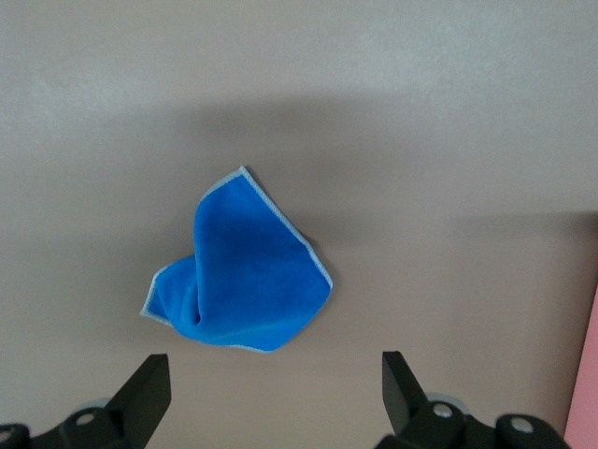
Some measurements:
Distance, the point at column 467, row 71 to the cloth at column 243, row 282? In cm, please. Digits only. 25.9
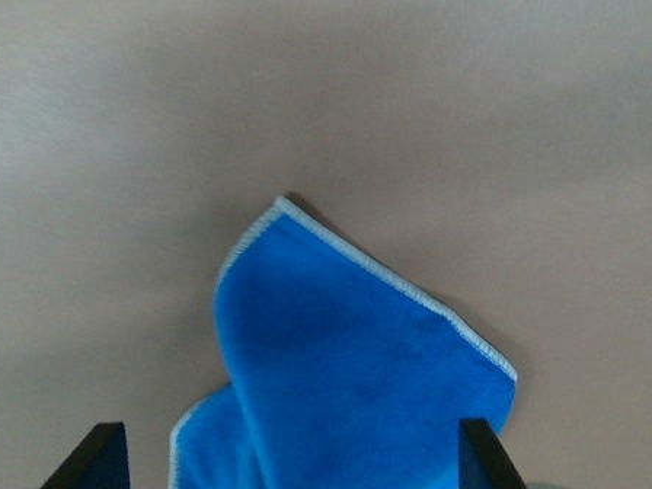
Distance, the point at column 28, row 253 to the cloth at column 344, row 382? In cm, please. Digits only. 17.8
